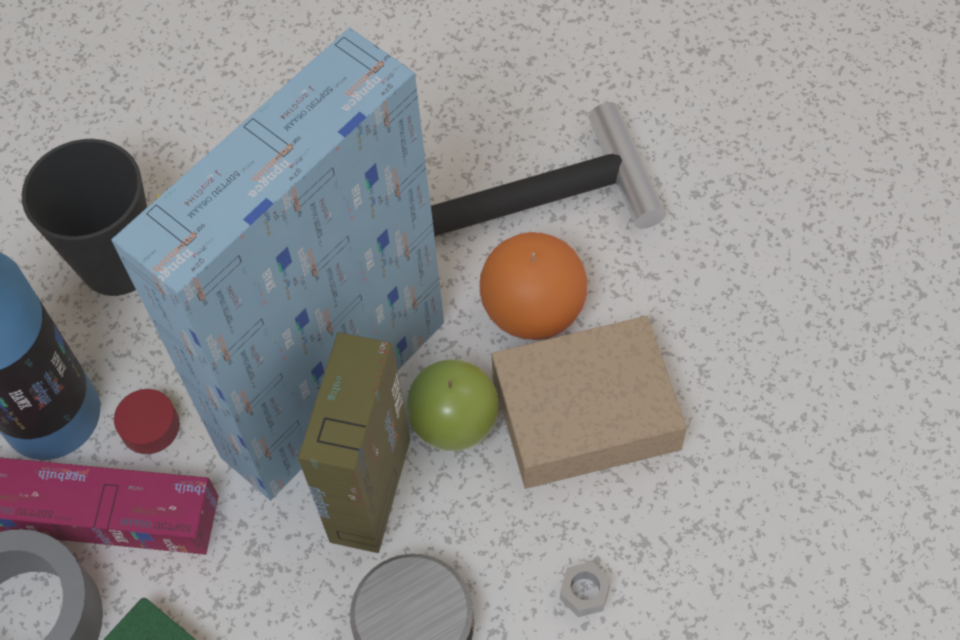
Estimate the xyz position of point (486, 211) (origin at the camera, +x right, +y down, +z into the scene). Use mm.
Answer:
(5, -87, 1164)

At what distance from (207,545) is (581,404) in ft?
0.95

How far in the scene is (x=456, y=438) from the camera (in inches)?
41.28

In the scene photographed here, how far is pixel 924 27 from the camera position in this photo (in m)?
1.26

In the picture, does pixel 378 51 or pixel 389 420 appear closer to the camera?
pixel 378 51

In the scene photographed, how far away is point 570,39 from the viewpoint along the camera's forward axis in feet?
4.16

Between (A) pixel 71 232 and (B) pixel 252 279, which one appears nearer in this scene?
(B) pixel 252 279

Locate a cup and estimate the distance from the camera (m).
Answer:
[86,205], 1.153 m

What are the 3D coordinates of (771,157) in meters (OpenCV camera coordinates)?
(0.241, -0.134, 1.203)

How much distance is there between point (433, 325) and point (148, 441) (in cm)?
23.1

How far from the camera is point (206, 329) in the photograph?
84.4 centimetres

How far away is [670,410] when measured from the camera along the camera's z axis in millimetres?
1054

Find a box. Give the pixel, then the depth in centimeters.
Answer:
[587, 401], 105.9 centimeters

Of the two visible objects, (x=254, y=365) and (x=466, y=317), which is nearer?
(x=254, y=365)

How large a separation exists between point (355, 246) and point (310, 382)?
4.76 inches

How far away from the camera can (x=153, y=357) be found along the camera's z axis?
1135 millimetres

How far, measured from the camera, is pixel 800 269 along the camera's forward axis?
115.3cm

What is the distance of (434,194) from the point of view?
47.13 inches

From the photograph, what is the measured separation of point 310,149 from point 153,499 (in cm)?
33.3
